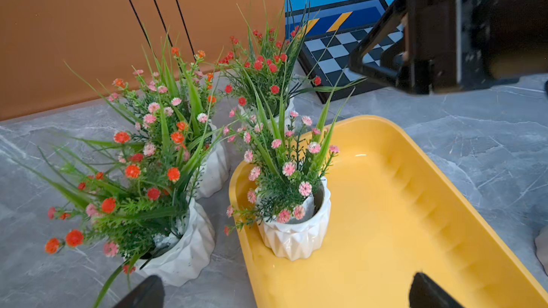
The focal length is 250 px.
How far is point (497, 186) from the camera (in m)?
0.380
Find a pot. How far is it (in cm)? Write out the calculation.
Pixel: (294, 239)
Endpoints: (271, 249), (331, 206)
Span in the image = √((331 − 271)² + (249 − 206)²) = 74 px
Physical span ≈ 8.8 cm
Distance from the camera = focal length × physical span / span in the image = 250 × 8.8 / 74 = 29.7 cm
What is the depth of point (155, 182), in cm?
19.2
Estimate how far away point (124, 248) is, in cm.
20.2
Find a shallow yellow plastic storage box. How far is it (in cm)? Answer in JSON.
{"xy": [405, 225], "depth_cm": 34.1}
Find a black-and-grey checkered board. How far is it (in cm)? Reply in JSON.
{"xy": [327, 51], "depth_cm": 52.0}
